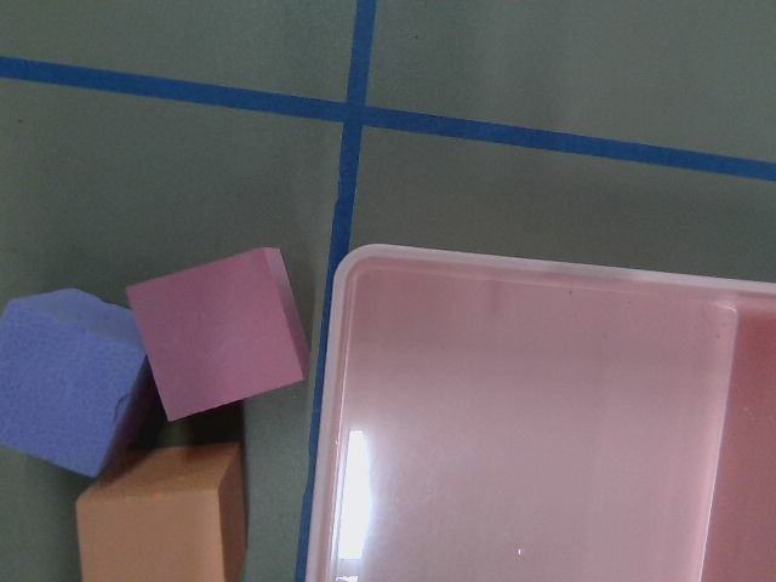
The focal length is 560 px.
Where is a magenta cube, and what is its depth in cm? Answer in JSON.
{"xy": [222, 332], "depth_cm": 23.6}
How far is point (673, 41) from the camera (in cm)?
30.4
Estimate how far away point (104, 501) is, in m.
0.238
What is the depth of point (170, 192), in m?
0.286
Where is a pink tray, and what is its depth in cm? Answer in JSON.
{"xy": [540, 421], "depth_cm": 31.2}
